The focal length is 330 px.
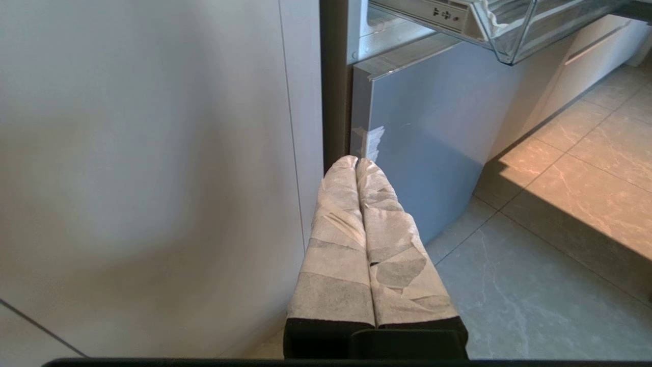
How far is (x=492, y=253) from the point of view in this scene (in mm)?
1190

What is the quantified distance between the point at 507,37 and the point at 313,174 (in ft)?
1.327

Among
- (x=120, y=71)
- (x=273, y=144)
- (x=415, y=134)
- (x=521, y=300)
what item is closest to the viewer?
(x=120, y=71)

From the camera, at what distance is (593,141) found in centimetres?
160.3

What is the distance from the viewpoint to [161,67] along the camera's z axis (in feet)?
1.276

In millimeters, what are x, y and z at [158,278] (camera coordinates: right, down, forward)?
(-279, 160, 574)

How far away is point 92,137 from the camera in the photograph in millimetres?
385

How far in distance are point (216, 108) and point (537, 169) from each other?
4.904 feet

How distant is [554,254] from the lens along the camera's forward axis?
3.882 feet

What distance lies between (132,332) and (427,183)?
2.389 ft

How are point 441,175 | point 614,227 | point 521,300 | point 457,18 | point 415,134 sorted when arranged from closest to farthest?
point 457,18 → point 415,134 → point 441,175 → point 521,300 → point 614,227

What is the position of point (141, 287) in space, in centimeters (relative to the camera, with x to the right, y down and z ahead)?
(-30.0, 17.2, 56.2)

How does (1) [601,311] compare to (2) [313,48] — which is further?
(1) [601,311]

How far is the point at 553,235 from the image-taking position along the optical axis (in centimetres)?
123.8

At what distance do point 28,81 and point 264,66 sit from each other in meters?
0.258

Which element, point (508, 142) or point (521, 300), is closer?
point (521, 300)

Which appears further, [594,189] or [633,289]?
[594,189]

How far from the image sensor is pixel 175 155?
1.528 feet

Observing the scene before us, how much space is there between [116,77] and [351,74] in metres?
0.348

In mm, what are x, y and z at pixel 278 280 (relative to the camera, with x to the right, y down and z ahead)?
(-109, 236, 835)

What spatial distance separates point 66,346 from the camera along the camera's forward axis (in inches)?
20.81

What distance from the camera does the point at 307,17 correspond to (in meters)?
0.477

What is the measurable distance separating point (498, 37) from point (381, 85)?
0.173 meters
